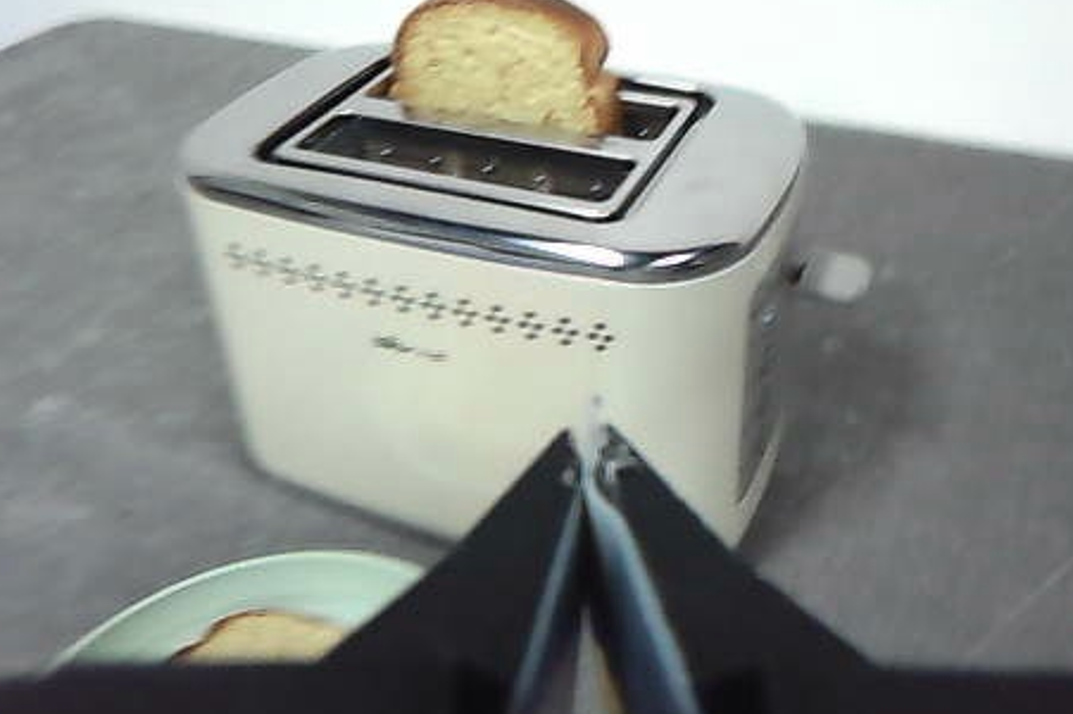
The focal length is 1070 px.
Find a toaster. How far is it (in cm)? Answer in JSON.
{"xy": [436, 289], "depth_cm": 39.3}
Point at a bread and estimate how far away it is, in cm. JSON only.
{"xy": [484, 55], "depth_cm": 45.8}
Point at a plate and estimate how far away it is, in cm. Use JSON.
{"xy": [346, 586], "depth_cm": 44.6}
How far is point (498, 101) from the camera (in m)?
0.463
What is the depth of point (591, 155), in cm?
42.0
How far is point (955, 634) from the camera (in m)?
0.441
